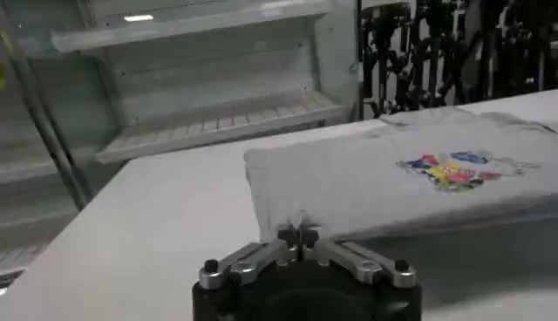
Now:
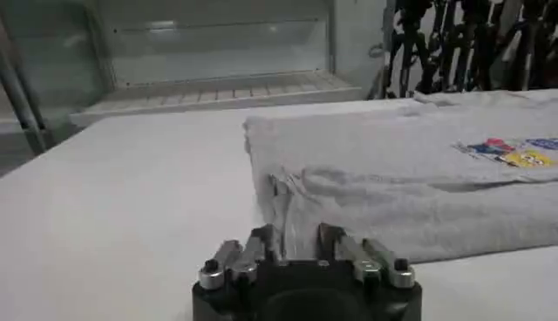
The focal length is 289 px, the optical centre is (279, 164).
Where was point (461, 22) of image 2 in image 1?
[427, 35]
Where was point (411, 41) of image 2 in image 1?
[385, 58]
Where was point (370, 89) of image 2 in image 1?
[353, 103]
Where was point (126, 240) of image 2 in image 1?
[176, 253]
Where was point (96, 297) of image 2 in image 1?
[167, 288]
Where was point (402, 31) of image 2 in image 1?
[375, 50]
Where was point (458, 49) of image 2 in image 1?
[427, 61]
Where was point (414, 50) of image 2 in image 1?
[388, 65]
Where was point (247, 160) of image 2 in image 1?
[247, 187]
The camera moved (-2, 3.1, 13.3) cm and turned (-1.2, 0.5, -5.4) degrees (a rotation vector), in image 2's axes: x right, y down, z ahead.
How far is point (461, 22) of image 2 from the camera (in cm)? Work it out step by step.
Match in image 1: (427, 35)
Lens distortion: small
Corrected for the turn = (427, 35) rotated by (1.2, -0.5, 5.4) degrees = (437, 43)
Disparity in x = 437 - 461 = -24 px
Pixels from centre = 437 - 279 = 158 px
Depth = (focal length * move right - pixels from centre * move ahead) / disparity = (289 * (-2) - 158 * 13.3) / (-24) = (-578 - 2101.4) / (-24) = -2679.4 / (-24) = 111.6 cm
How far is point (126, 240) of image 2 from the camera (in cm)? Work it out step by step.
Match in image 1: (176, 253)
Lens distortion: small
Corrected for the turn = (176, 253) rotated by (1.2, -0.5, 5.4) degrees = (166, 237)
Disparity in x = 166 - 126 = 40 px
Pixels from centre = 166 - 279 = -113 px
Depth = (focal length * move right - pixels from centre * move ahead) / disparity = (289 * (-2) - (-113) * 13.3) / 40 = (-578 - (-1502.9)) / 40 = 924.9 / 40 = 23.1 cm
